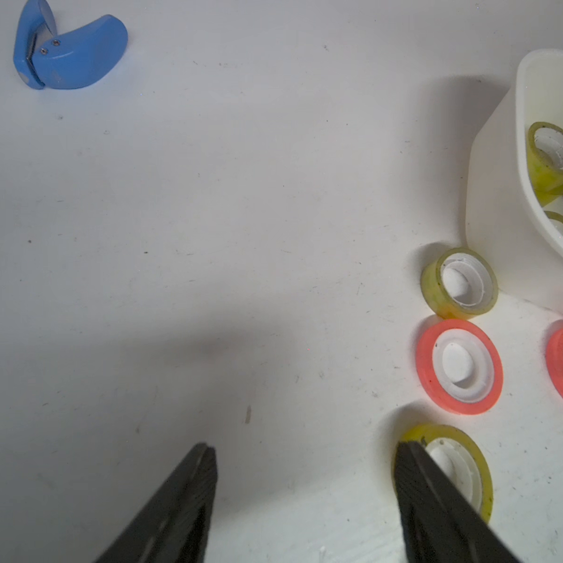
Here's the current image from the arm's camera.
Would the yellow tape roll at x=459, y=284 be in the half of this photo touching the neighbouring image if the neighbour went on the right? Yes
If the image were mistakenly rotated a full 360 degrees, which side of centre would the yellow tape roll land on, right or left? Right
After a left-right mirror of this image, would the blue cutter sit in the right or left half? Right
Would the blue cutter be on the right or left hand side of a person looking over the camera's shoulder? Left
